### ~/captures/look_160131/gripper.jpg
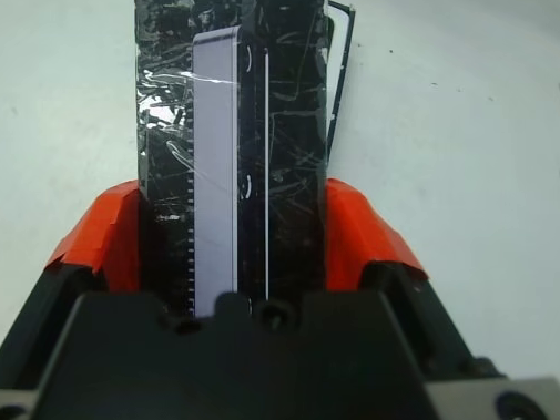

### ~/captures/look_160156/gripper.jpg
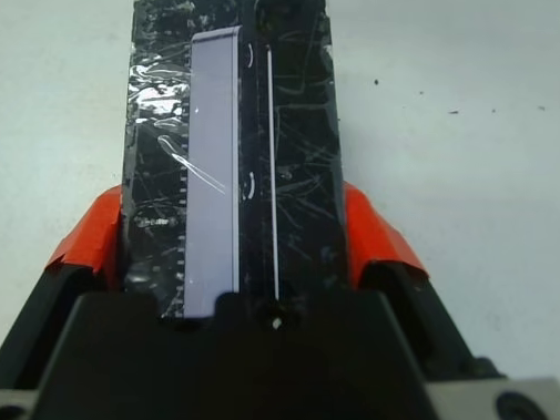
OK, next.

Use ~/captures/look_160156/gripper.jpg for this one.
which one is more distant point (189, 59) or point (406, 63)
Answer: Point (406, 63)
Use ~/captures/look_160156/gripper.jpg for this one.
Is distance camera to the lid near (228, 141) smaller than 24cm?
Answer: Yes
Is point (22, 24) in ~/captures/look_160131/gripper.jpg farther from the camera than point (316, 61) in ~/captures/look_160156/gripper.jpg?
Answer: Yes
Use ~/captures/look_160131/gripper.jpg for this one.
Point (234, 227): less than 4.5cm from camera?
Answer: No
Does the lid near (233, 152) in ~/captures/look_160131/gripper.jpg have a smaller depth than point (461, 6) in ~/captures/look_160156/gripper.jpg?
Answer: Yes
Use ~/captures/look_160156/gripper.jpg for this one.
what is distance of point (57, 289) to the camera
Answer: Roughly 6.9cm
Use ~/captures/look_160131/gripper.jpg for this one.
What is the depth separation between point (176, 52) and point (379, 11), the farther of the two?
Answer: Roughly 12.6cm
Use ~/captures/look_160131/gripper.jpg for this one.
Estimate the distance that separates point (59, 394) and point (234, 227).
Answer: Roughly 6.9cm
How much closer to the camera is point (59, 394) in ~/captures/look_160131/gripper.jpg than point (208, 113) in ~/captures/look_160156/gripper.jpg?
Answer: 6.1cm
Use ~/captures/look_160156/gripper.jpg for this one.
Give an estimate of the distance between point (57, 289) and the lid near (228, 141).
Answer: Roughly 6.1cm
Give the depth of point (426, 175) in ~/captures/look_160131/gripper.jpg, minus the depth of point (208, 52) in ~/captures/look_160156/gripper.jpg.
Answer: 7.2cm
